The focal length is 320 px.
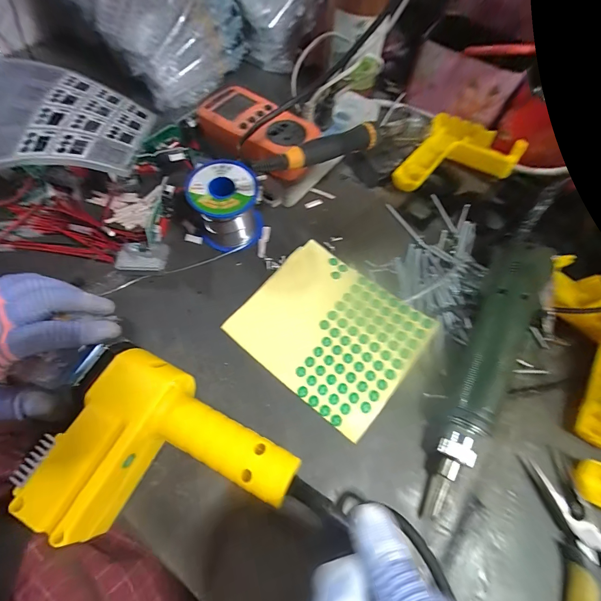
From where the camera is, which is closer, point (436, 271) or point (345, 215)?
point (436, 271)

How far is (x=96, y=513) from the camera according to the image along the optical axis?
0.20m

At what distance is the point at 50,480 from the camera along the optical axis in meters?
0.20

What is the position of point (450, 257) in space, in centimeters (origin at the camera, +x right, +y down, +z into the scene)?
(16.6, -4.8, 35.1)

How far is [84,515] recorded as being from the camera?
0.19 metres

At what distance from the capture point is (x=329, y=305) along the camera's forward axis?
0.31 m

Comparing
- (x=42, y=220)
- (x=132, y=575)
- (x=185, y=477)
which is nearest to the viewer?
(x=185, y=477)

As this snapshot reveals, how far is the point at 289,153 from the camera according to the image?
0.836 feet

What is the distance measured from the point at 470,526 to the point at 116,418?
269 mm

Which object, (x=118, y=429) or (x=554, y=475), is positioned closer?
(x=118, y=429)

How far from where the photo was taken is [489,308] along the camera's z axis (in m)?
0.29

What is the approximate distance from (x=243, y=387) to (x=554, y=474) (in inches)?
10.56

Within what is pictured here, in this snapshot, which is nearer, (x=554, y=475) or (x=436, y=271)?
(x=554, y=475)

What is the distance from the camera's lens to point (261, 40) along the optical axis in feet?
1.61

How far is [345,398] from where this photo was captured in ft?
0.89

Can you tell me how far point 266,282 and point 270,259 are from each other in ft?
0.10

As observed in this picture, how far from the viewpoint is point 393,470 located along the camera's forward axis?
0.26 meters

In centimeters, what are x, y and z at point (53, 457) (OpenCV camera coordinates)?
(-15.9, 10.1, 20.5)

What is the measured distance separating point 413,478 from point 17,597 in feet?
0.98

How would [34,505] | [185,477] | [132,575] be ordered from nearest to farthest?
[34,505] → [185,477] → [132,575]

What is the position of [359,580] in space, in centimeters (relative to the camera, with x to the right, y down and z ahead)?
(2.4, 11.5, 13.1)

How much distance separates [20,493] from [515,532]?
0.34 m

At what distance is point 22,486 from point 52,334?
9.9cm
